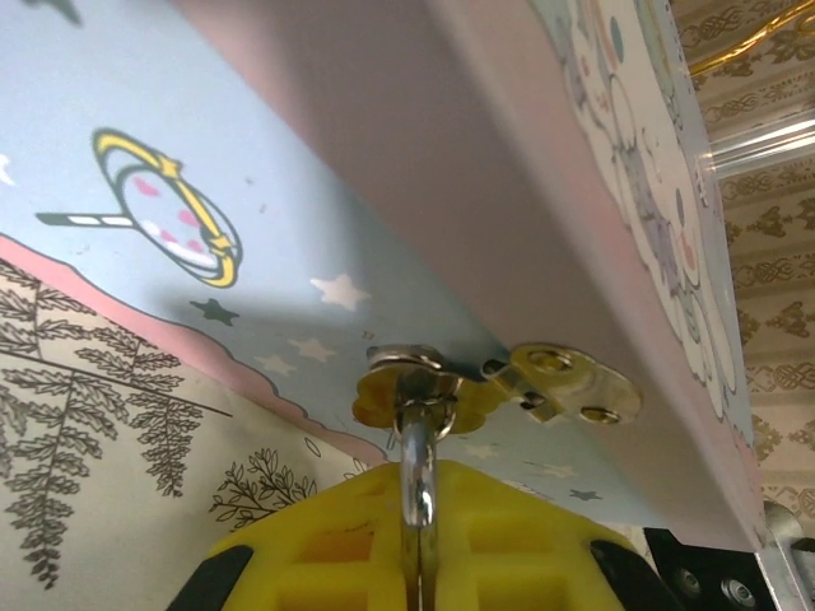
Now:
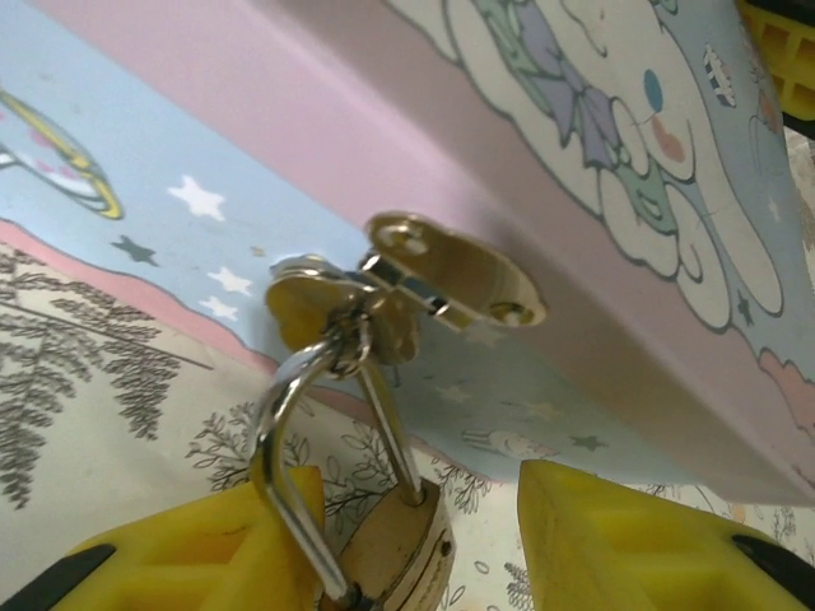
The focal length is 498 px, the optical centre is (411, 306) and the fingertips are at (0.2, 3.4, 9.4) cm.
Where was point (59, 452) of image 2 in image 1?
[89, 520]
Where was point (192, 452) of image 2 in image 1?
[215, 505]
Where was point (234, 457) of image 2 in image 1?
[253, 506]
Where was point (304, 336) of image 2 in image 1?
[369, 404]
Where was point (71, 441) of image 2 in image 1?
[101, 506]
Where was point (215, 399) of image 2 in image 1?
[231, 448]
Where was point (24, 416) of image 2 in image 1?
[51, 484]
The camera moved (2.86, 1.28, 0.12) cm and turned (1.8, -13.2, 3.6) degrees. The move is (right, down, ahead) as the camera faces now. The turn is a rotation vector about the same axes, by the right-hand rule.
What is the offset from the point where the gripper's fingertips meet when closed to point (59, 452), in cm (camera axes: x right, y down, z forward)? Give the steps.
Match in image 1: (89, 520)
Lens distortion: small
Without the rotation = (89, 520) rotated by (-1.8, 13.2, -3.6) degrees = (242, 529)
Shift in x = 242 - 59 = 183 px
Pixels from centre = 242 - 411 = -169 px
Depth = (focal length · move right - pixels from centre · move ahead) / shift = (498 · 2.86 - (-169) · 0.12) / 183 = (1424.28 - (-20.28)) / 183 = 1444.56 / 183 = 7.9 cm
Right of the camera = (x - centre x) · depth / focal length = (59 - 411) · 7.9 / 498 = -5.6 cm
Down from the camera = (y - centre y) · depth / focal length = (452 - 306) · 7.9 / 498 = 2.3 cm
From the fingertips = (right, down, depth) - fingertips = (-5.6, 2.3, 7.9) - (0.2, 3.4, 9.4) = (-5.8, -1.1, -1.5) cm
Between the fingers? no
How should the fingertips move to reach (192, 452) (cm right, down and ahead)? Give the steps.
Match in image 1: (215, 505)
Lens distortion: small
Without the rotation = (215, 505) rotated by (-1.8, 13.2, -3.6) degrees = (349, 519)
Shift in x = 349 - 192 = 157 px
Pixels from centre = 349 - 411 = -62 px
Depth = (focal length · move right - pixels from centre · move ahead) / shift = (498 · 2.86 - (-62) · 0.12) / 157 = (1424.28 - (-7.44)) / 157 = 1431.72 / 157 = 9.1 cm
Right of the camera = (x - centre x) · depth / focal length = (192 - 411) · 9.1 / 498 = -4.0 cm
Down from the camera = (y - centre y) · depth / focal length = (452 - 306) · 9.1 / 498 = 2.7 cm
From the fingertips = (right, down, depth) - fingertips = (-4.0, 2.7, 9.1) - (0.2, 3.4, 9.4) = (-4.2, -0.7, -0.3) cm
Between the fingers? maybe
